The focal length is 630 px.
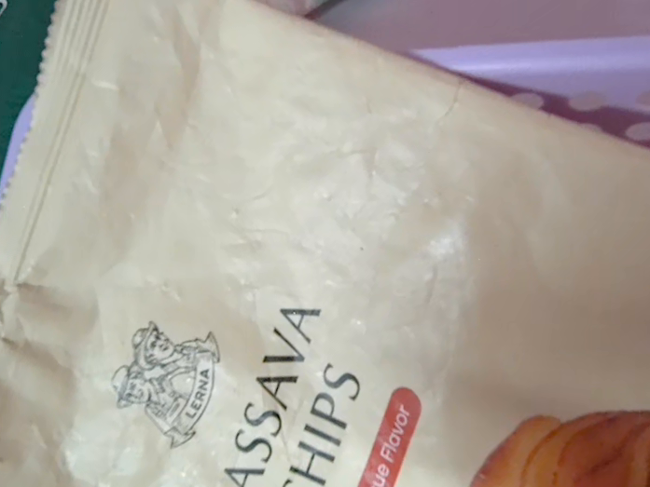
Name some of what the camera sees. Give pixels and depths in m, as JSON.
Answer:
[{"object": "cream-orange Cassava Chips bag", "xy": [308, 298], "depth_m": 0.161}]

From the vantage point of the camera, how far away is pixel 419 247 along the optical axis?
0.152 m

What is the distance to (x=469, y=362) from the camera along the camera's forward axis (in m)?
0.150

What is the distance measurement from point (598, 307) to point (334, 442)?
7.1 centimetres

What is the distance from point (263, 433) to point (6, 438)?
69mm

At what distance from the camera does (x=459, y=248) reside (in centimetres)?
15.0

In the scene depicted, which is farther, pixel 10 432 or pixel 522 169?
pixel 10 432

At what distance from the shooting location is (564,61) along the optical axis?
13.9cm

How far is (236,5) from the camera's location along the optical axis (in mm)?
162

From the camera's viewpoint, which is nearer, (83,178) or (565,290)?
(565,290)

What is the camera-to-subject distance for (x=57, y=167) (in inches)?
6.76

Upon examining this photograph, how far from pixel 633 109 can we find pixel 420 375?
0.257ft

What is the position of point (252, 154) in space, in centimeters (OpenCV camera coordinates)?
(-1.9, -2.1, 16.4)

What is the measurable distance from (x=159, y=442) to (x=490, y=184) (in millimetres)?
104

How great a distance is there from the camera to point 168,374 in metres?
0.166

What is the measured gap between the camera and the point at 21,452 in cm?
16.9

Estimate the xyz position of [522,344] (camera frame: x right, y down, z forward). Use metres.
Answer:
(0.047, 0.023, 0.147)
